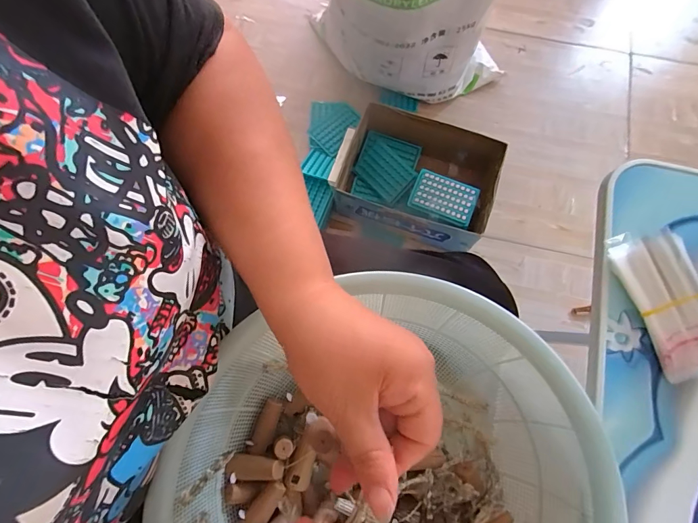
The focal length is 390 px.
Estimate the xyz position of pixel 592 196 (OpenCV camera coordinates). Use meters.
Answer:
(0.584, -0.155, 0.926)

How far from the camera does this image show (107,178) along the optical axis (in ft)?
0.545

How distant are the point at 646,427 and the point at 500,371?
0.356ft

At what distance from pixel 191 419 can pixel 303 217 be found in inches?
7.19

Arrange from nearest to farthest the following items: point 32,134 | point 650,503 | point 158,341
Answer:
1. point 32,134
2. point 158,341
3. point 650,503

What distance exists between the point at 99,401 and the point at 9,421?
0.031 metres

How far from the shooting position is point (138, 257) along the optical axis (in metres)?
0.178

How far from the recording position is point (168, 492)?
0.281 m

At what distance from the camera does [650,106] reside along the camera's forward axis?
105.2 centimetres

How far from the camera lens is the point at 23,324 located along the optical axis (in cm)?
15.7

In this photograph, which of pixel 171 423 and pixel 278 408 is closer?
pixel 171 423

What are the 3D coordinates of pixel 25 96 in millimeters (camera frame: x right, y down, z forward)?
(-118, -61, 141)

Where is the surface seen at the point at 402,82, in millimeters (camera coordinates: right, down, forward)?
(122, -411, 886)

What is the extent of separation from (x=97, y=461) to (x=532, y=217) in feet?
3.120

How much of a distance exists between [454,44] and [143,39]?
741 millimetres

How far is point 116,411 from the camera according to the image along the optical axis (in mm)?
183

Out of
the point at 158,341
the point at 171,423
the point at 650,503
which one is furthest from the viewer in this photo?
the point at 650,503

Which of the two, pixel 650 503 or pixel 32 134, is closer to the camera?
pixel 32 134

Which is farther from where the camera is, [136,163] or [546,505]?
[546,505]

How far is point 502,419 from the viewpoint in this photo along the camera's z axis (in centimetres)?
36.1

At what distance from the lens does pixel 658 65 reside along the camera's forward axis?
1100mm

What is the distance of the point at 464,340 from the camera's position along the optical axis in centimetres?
34.8
